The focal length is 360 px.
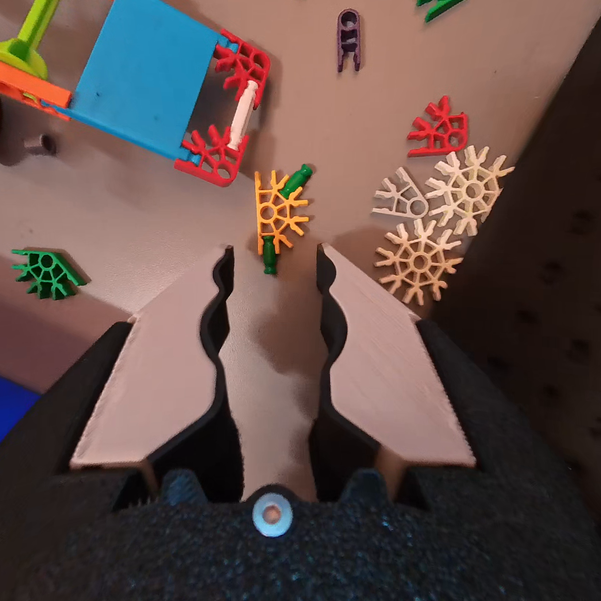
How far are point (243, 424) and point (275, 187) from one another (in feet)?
0.38

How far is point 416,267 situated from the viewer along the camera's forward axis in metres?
0.16

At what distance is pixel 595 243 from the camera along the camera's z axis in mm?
143

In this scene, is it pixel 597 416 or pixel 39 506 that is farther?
pixel 597 416

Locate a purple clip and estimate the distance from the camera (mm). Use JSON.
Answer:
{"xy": [348, 37], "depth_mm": 156}

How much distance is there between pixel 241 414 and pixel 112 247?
0.342ft

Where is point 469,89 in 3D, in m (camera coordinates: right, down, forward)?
(0.074, -0.093, 0.157)

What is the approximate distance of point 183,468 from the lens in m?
0.07

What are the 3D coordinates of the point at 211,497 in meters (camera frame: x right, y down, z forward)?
(-0.043, 0.094, 0.173)

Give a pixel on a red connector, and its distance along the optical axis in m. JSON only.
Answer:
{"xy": [438, 132], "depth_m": 0.159}

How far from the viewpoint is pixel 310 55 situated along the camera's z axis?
0.16 metres

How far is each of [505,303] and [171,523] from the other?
0.466 ft

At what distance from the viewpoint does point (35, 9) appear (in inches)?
4.46

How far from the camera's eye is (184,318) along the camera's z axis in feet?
0.30

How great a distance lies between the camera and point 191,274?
0.364 feet

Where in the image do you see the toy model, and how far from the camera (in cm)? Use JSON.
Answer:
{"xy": [141, 67], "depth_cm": 12.6}

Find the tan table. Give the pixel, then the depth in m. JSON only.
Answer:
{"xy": [132, 229], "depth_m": 0.169}

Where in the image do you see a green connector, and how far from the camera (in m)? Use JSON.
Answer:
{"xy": [47, 272], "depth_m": 0.168}

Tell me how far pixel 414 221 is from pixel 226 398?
123mm

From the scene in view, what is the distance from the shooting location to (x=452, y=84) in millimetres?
157
